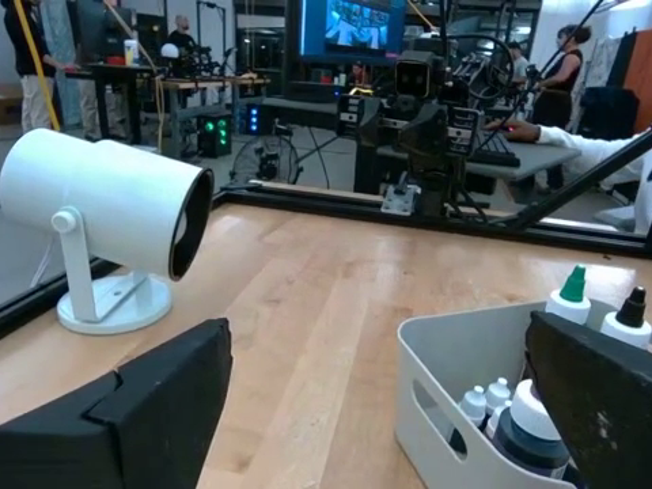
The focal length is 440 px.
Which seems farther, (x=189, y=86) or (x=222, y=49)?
(x=222, y=49)

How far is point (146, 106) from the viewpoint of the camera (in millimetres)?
3355

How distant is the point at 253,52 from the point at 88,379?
3673mm

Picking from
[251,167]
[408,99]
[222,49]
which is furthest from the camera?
[222,49]

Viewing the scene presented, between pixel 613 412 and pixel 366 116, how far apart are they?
0.495 meters

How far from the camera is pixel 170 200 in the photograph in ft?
1.175

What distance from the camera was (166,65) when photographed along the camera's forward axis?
10.403 ft

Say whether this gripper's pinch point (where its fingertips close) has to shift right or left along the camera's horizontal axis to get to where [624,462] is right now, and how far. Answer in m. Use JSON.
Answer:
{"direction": "right", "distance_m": 0.039}

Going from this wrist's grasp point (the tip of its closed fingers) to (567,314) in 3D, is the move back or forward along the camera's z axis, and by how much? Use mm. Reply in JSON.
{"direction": "forward", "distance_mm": 191}

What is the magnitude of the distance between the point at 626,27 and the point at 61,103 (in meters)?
4.201

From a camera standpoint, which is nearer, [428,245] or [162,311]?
[162,311]

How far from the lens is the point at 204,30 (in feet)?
11.682

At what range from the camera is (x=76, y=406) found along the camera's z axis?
0.063 meters

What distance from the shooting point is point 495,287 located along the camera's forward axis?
54.6 cm

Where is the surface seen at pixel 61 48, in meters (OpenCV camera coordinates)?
(-1.933, -1.437, 3.242)

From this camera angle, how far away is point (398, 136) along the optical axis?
503mm

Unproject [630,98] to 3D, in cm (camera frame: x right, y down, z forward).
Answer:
(205.5, -98.4, 289.8)

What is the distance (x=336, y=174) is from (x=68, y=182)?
252.9 cm

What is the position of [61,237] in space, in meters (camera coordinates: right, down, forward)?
(-0.213, -0.006, 0.357)

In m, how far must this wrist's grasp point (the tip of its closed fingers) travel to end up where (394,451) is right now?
0.225

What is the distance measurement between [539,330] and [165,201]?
31.8 cm

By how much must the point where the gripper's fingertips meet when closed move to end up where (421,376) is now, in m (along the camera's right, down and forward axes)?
(0.046, 0.060, 0.155)

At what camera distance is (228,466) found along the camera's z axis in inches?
10.94

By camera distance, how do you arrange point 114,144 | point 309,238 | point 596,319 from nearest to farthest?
point 596,319
point 114,144
point 309,238

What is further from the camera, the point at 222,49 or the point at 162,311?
the point at 222,49

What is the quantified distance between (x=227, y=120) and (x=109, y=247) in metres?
3.503

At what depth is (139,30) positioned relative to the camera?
3.185 meters
